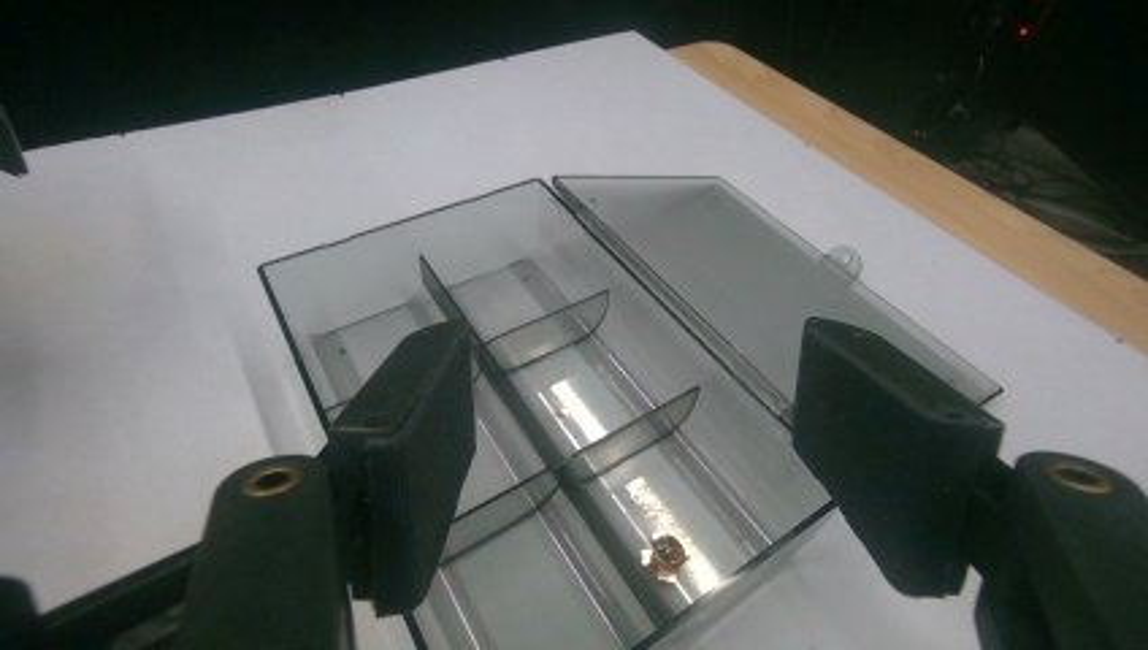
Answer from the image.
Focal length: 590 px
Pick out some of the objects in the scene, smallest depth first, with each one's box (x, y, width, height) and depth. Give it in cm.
brass screw: [644, 536, 44, 46], 19.6 cm
clear plastic compartment box: [260, 179, 739, 471], 24.5 cm

